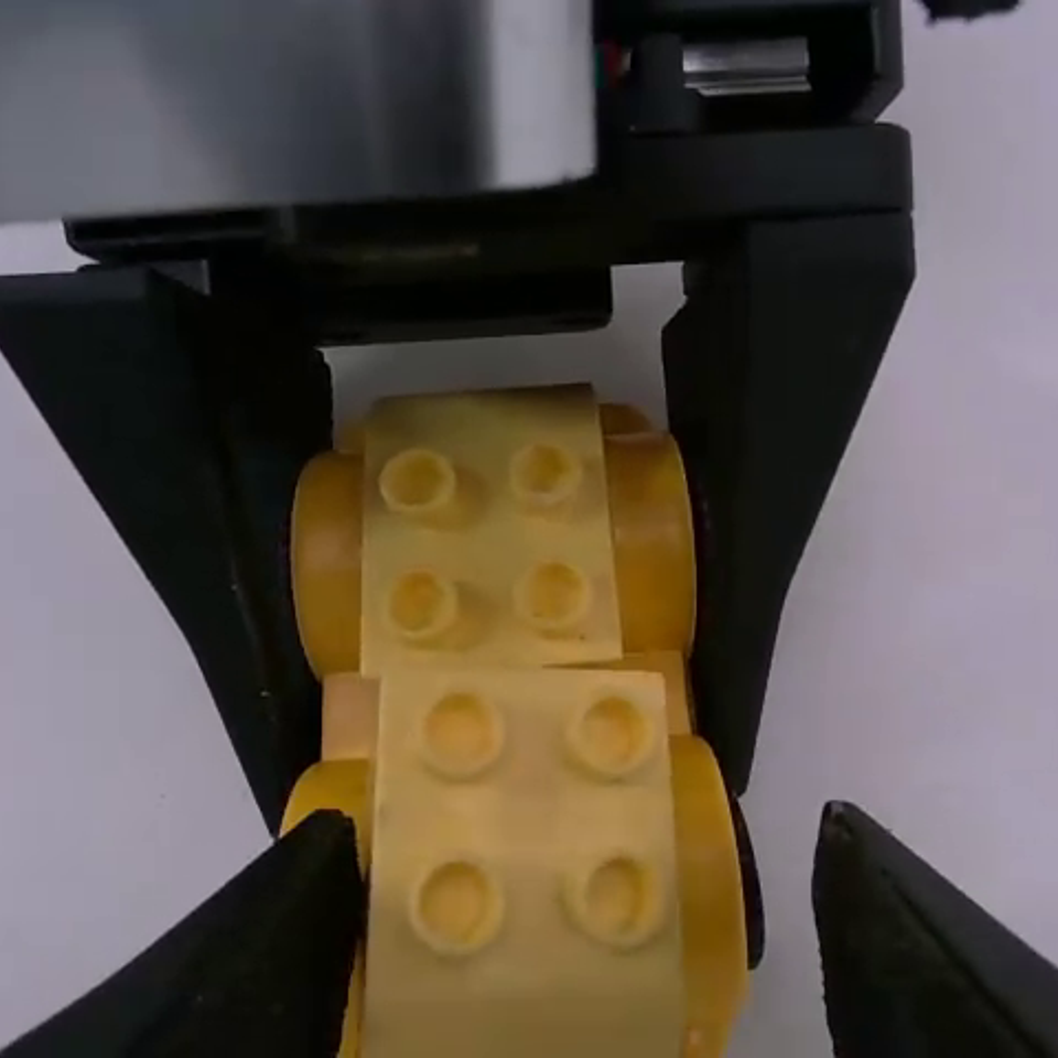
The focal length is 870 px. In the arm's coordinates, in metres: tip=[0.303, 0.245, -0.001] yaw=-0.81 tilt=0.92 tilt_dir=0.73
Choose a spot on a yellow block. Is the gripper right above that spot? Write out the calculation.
Yellow block: pixel (525, 902)
Where the gripper would land: (586, 856)
Error right in the picture ≈ -0.007 m
Error up in the picture ≈ -0.006 m
Picture right, in the arm's axes = (cos(yaw), sin(yaw)) = (cos(-0.81), sin(-0.81)) = (0.689, -0.724)
Picture up, in the arm's axes = (-sin(yaw), cos(yaw)) = (0.724, 0.689)
Move = error right × picture right + error up × picture up = -0.007 × (0.689, -0.724) + (-0.006) × (0.724, 0.689) = (-0.009, 0.001) m
Goal = tip + move = (0.303, 0.245) + (-0.009, 0.001) = (0.294, 0.246) m
Distance to move = √((-0.009)² + 0.001²) = 0.009 m
Lined up (within 0.02 m)? 0.009 < 0.02, so yes
